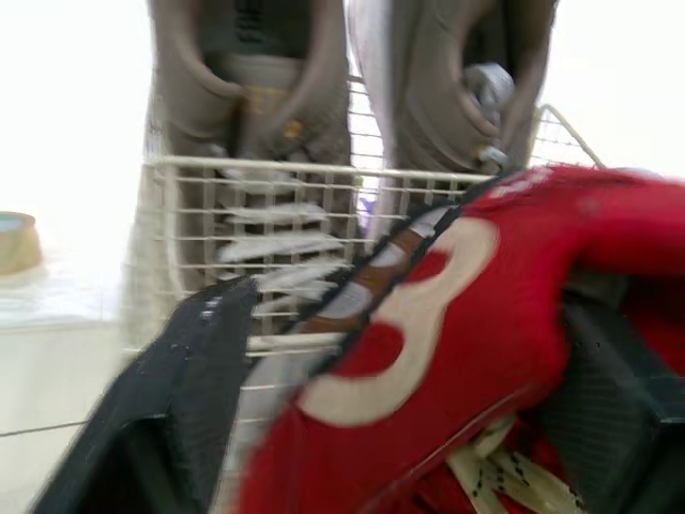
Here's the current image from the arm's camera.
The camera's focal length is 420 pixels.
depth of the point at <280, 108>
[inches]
approx. 6.9 inches
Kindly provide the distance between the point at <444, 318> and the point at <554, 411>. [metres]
approx. 0.027 metres
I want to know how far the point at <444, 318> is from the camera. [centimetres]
approx. 9.3 centimetres
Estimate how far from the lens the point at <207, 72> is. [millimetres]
approx. 158 millimetres
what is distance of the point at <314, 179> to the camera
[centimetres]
approx. 18.9 centimetres
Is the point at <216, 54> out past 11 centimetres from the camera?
yes
